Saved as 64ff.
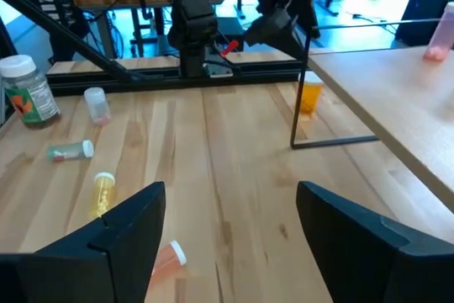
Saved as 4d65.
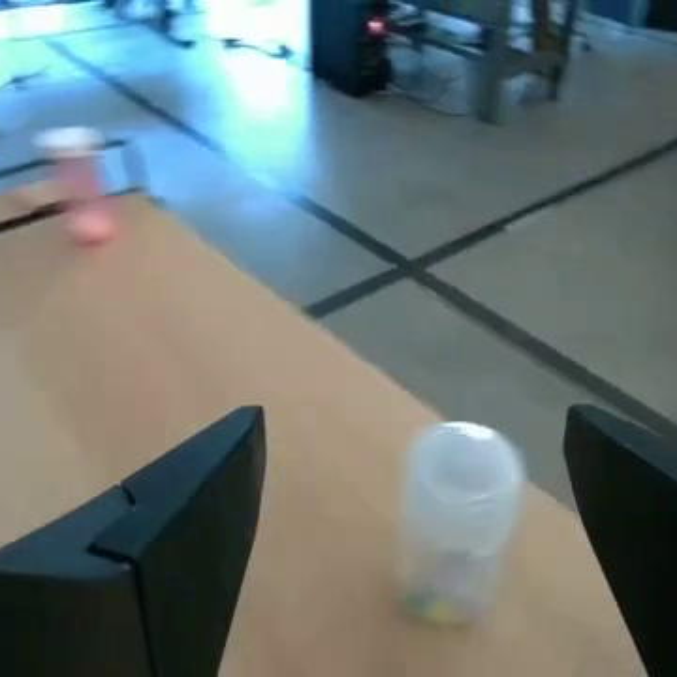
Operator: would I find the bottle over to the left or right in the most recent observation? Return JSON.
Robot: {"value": "right"}
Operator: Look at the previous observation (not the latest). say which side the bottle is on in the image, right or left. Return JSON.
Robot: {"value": "left"}
